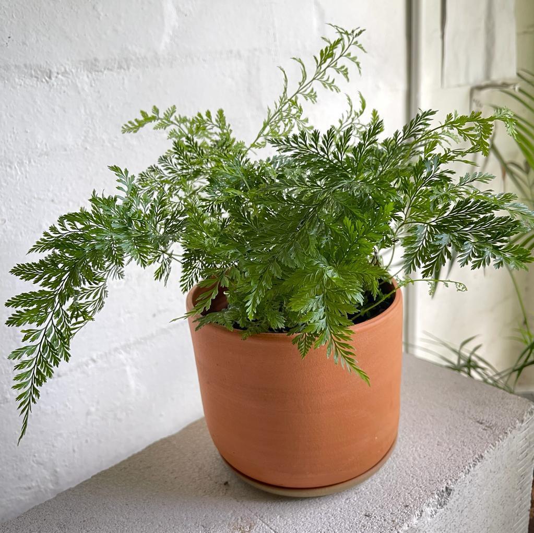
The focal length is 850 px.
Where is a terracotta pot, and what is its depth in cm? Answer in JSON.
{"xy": [300, 402], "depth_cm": 67.6}
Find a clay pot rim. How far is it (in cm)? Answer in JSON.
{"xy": [283, 335], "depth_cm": 65.7}
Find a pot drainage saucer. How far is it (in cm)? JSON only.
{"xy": [317, 488], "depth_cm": 71.9}
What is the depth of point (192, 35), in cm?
87.7
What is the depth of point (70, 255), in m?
0.630
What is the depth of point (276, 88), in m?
0.966
